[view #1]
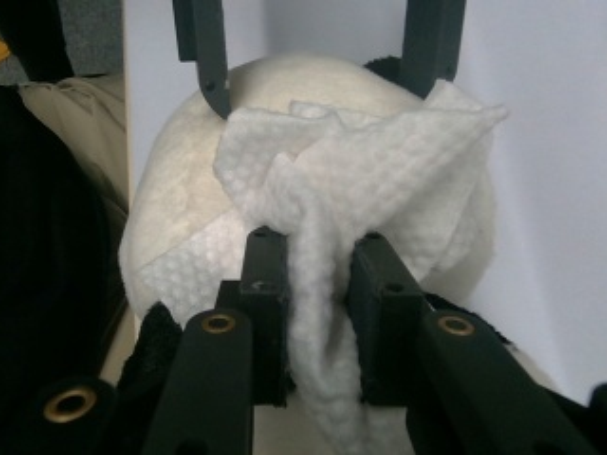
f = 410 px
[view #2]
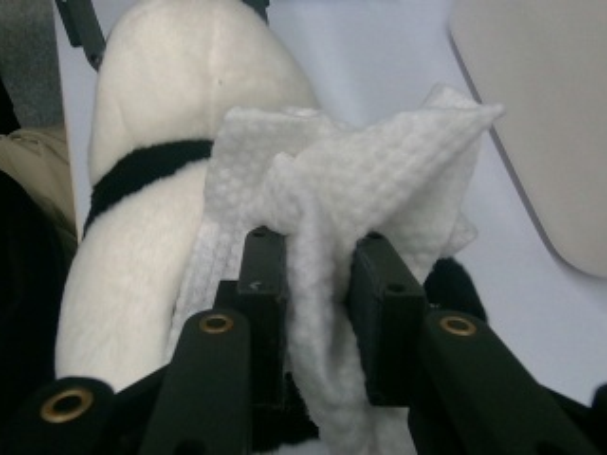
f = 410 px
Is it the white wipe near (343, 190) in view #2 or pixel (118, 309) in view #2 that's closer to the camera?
white wipe near (343, 190) in view #2
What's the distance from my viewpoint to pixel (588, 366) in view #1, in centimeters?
21.2
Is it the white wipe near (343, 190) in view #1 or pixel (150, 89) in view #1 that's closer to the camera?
white wipe near (343, 190) in view #1
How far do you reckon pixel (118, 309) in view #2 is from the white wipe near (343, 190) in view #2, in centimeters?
8.7
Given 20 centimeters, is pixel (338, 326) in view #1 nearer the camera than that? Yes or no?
yes
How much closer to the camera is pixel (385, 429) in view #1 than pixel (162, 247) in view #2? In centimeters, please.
4.5
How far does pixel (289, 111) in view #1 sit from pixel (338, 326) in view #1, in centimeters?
6.1
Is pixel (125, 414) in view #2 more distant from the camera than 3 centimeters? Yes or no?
yes
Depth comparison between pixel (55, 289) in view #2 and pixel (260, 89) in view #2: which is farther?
pixel (55, 289) in view #2
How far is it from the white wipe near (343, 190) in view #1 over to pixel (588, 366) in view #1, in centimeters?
19.0
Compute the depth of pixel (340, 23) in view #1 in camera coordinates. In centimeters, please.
26.6
